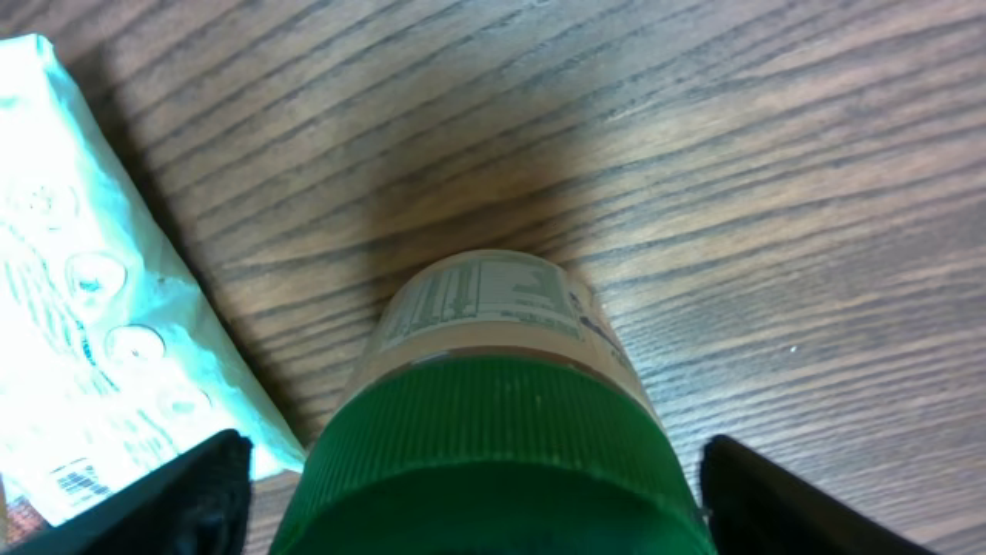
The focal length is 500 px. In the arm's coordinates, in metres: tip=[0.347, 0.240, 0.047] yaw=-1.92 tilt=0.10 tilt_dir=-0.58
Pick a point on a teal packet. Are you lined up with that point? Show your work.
Teal packet: at (93, 355)
Spot straight below the gripper: (485, 336)
Gap right in the picture ≈ -0.094 m
Gap up in the picture ≈ 0.007 m, ignoring height (the point only appears below the landing spot because of the viewpoint)
Picture right, in the arm's axes = (cos(yaw), sin(yaw)) = (cos(-1.92), sin(-1.92)) = (-0.342, -0.940)
Picture up, in the arm's axes = (-sin(yaw), cos(yaw)) = (0.940, -0.342)
Move = gap right * picture right + gap up * picture up = -0.094 * (-0.342, -0.940) + 0.007 * (0.940, -0.342) = (0.039, 0.086) m
Goal = tip + move = (0.347, 0.240) + (0.039, 0.086) = (0.386, 0.326) m
Distance to move = sqrt(0.039^2 + 0.086^2) = 0.094 m
Lined up (within 0.02 m)? 0.094 >= 0.02, so no
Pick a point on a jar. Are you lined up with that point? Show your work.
Jar: at (486, 315)
Spot straight below the gripper: (485, 336)
Gap right in the picture ≈ 0.001 m
Gap up in the picture ≈ 0.028 m
Picture right, in the arm's axes = (cos(yaw), sin(yaw)) = (cos(-1.92), sin(-1.92)) = (-0.342, -0.940)
Picture up, in the arm's axes = (-sin(yaw), cos(yaw)) = (0.940, -0.342)
Move = gap right * picture right + gap up * picture up = 0.001 * (-0.342, -0.940) + 0.028 * (0.940, -0.342) = (0.026, -0.011) m
Goal = tip + move = (0.347, 0.240) + (0.026, -0.011) = (0.373, 0.229) m
Distance to move = sqrt(0.026^2 + (-0.011)^2) = 0.028 m
Lined up (within 0.02 m)? 0.028 >= 0.02, so no
